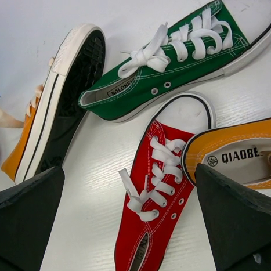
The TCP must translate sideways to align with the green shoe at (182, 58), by 5.5 cm right.
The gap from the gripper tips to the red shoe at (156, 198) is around 10.5 cm.
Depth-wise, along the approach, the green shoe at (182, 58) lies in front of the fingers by 14.7 cm.
